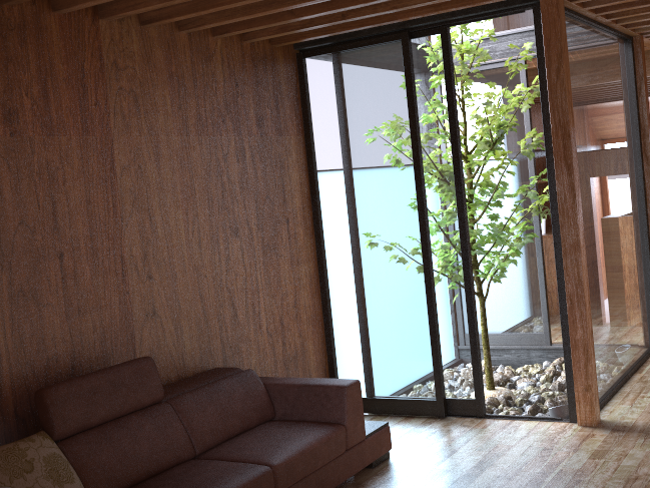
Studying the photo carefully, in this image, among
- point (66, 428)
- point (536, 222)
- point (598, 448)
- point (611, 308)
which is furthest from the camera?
point (536, 222)

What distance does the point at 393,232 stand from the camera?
5304 millimetres

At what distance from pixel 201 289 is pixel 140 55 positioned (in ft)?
3.97

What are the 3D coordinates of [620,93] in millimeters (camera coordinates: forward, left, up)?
(6111, -2045, 1040)

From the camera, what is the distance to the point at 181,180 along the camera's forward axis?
4509mm

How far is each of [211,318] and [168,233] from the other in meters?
0.54

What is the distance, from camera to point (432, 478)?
4222 millimetres

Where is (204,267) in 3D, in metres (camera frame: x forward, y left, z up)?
(4.63, 0.62, -0.12)

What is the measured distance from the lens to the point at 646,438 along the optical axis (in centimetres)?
448

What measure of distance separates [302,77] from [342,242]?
105cm

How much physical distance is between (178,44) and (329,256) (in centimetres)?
168

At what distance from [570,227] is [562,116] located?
0.59 metres

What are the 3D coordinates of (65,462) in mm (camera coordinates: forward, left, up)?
(3344, 970, -816)

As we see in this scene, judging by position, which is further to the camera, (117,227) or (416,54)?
(416,54)

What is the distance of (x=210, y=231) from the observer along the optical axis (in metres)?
4.69

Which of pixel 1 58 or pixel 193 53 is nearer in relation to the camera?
pixel 1 58

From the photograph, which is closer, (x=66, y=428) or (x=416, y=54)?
(x=66, y=428)

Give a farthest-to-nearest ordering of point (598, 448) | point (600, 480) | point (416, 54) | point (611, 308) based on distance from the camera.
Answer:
point (611, 308)
point (416, 54)
point (598, 448)
point (600, 480)

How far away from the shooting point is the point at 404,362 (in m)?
5.36

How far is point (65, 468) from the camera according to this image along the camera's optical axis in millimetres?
3317

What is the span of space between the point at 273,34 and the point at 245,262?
4.18 ft

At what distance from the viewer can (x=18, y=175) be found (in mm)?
3638

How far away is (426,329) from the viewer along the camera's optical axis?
5258 mm
